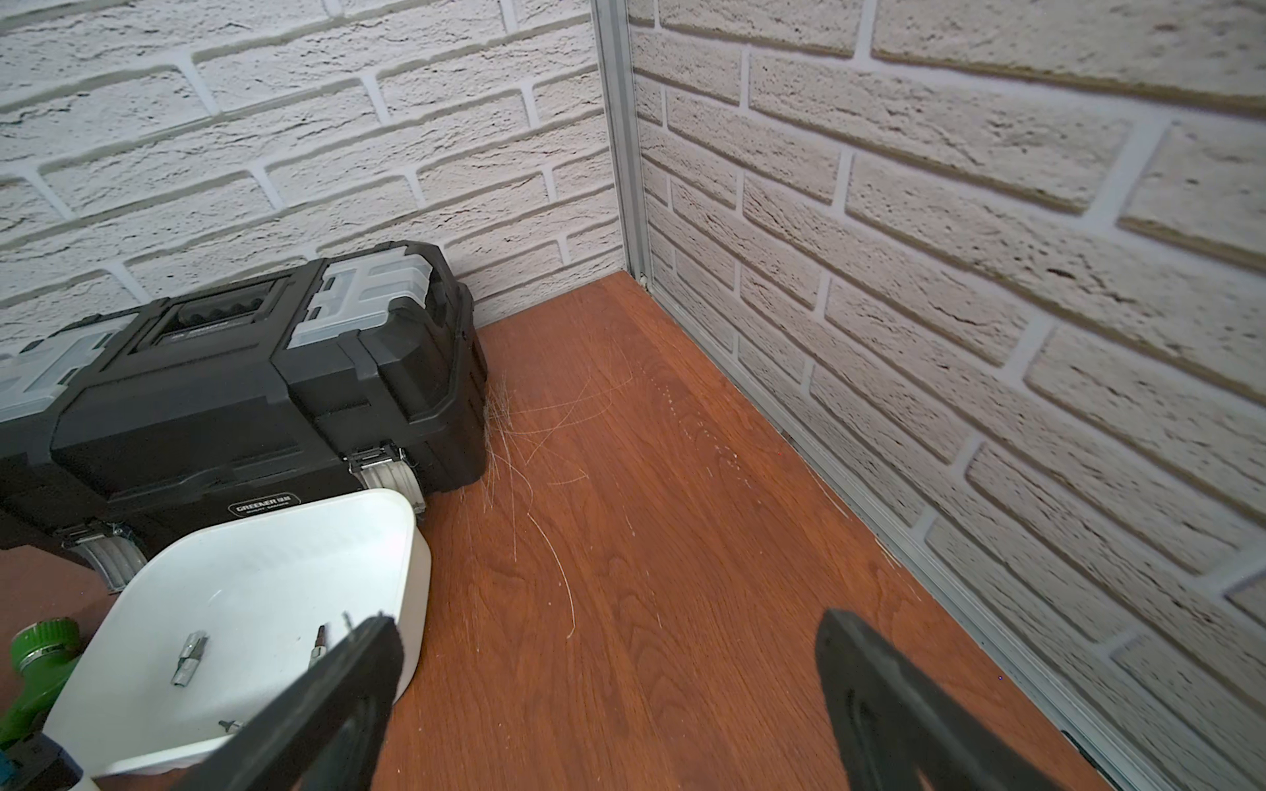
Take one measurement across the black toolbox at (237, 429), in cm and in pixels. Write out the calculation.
True size ≈ 22.5 cm
Edges: (202, 290), (258, 512)
Size in the image = √((258 - 202)² + (512 - 290)²) = 229 px
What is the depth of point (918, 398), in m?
0.33
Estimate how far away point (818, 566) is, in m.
0.35
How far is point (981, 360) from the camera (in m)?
0.27
